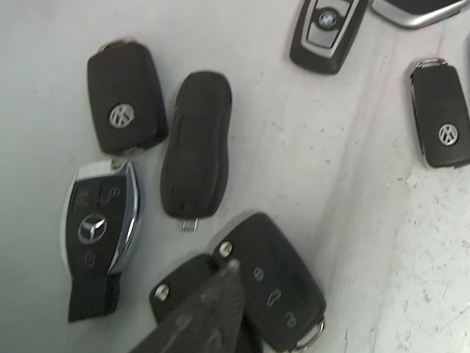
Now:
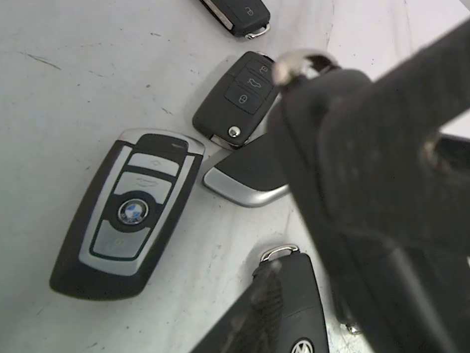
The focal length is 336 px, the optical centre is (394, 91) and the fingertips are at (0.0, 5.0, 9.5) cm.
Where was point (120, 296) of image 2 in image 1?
[326, 73]
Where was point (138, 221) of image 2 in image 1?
[331, 25]
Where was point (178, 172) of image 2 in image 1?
out of view
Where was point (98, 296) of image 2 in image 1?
[314, 69]
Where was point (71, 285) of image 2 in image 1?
[299, 60]
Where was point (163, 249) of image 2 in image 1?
[349, 48]
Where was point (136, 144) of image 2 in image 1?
out of view
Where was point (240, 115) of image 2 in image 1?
out of view
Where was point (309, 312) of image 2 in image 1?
[454, 106]
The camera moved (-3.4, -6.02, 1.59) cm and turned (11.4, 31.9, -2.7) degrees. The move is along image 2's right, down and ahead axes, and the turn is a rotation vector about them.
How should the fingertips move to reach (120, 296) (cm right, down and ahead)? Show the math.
Same point in image 1: (326, 73)
Lens distortion: small, but non-square pixels can throw off triangulation
Depth ≈ 14.2 cm
Right of the camera ≈ -11.7 cm
Down from the camera ≈ 8.1 cm
Offset = (right, down, depth) - fingertips = (-11.7, 8.1, 14.2) - (0.0, 5.0, 9.5) = (-11.7, 3.1, 4.7) cm
Between the fingers? no
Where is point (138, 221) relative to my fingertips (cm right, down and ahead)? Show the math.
Same point in image 1: (331, 25)
Lens distortion: small, but non-square pixels can throw off triangulation
Depth ≈ 15.1 cm
Right of the camera ≈ -11.6 cm
Down from the camera ≈ 5.5 cm
Offset = (right, down, depth) - fingertips = (-11.6, 5.5, 15.1) - (0.0, 5.0, 9.5) = (-11.6, 0.5, 5.6) cm
Between the fingers? no
